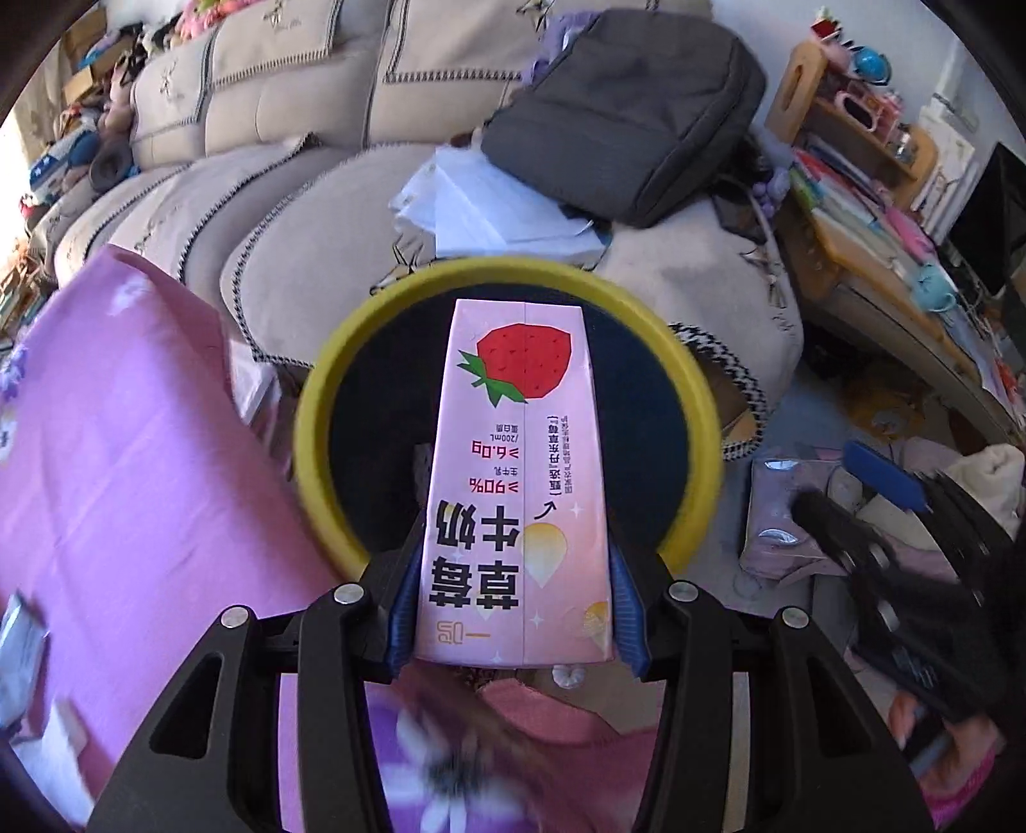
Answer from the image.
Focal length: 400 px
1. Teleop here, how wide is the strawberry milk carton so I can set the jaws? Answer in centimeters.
4.7 centimeters
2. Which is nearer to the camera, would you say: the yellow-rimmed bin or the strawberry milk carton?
the strawberry milk carton
